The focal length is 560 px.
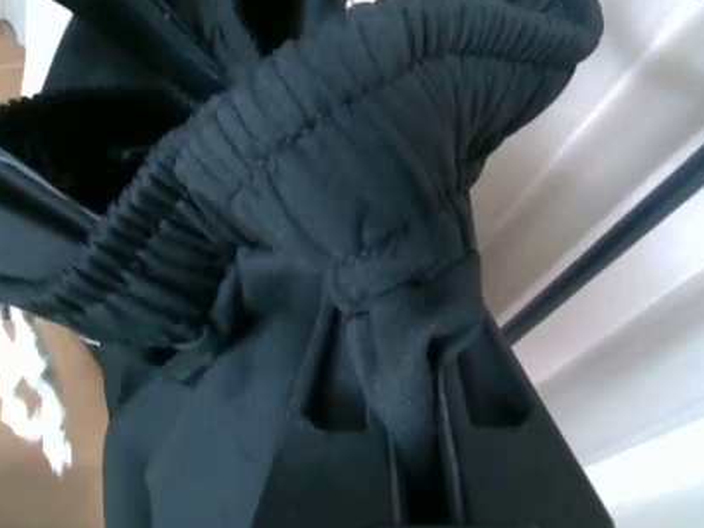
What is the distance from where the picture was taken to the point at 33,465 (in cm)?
107.7

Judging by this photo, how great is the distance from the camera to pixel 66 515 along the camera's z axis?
3.440 feet

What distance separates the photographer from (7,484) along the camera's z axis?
1.041m

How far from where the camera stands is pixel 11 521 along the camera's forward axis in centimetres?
100.8
